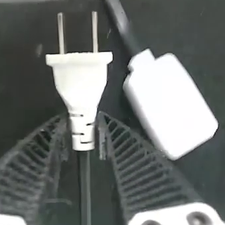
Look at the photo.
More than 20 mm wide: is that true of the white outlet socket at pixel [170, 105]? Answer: Yes
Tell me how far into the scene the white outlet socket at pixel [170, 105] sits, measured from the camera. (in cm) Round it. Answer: 15 cm
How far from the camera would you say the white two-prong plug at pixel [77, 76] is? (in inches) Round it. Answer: 4 in
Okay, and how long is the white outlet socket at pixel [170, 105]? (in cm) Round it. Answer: 6 cm
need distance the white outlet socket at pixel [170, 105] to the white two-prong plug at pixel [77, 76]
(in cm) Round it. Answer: 6 cm
